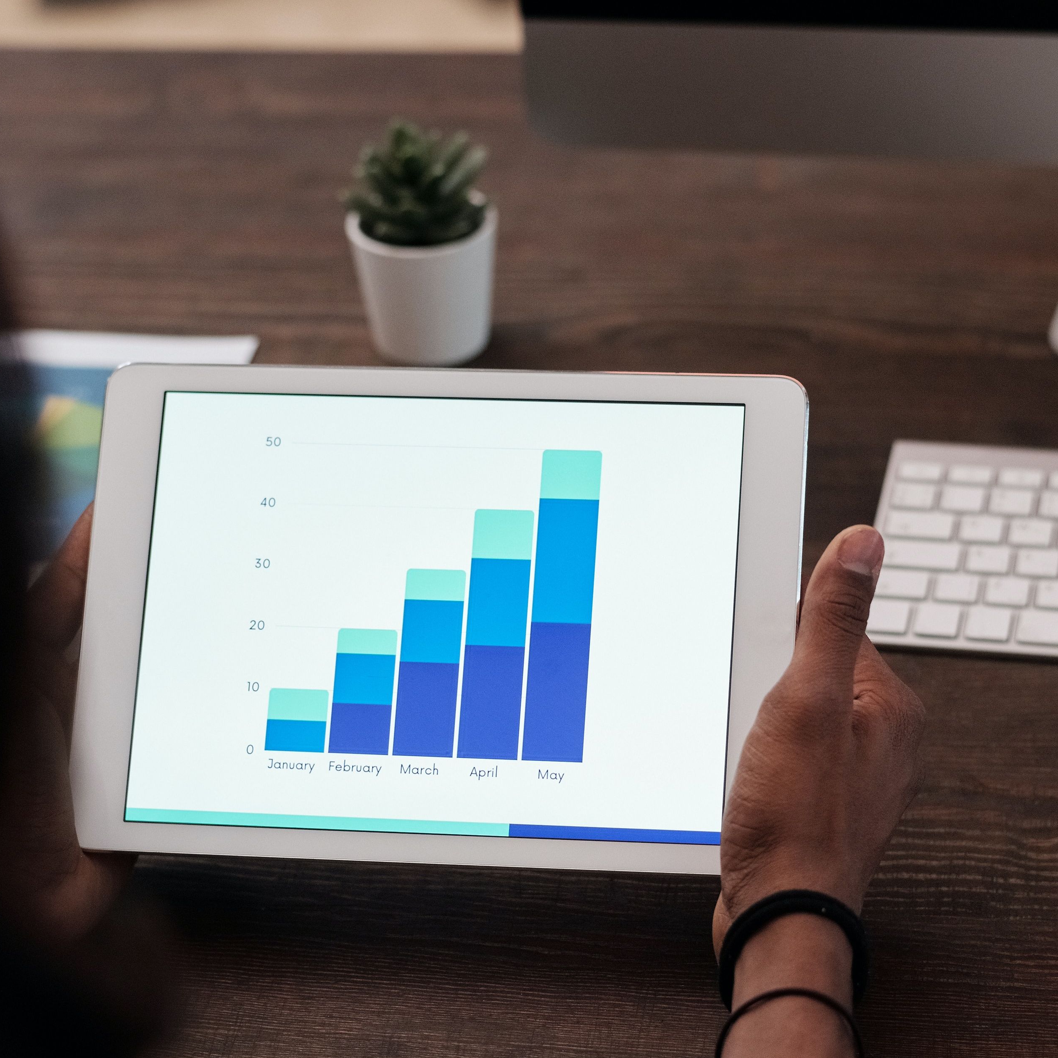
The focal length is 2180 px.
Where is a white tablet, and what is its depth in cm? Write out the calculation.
Position in the image: (431, 609)
Opposite edges: (83, 644), (797, 579)
Apparent size = sqrt((797 - 83)^2 + (644 - 579)^2) = 717 px
Actual size: about 24.0 cm
Distance = focal length * actual size / apparent size = 2180 * 24.0 / 717 = 73.0 cm
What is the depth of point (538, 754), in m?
0.717
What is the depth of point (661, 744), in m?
0.714
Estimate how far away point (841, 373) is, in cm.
95.0
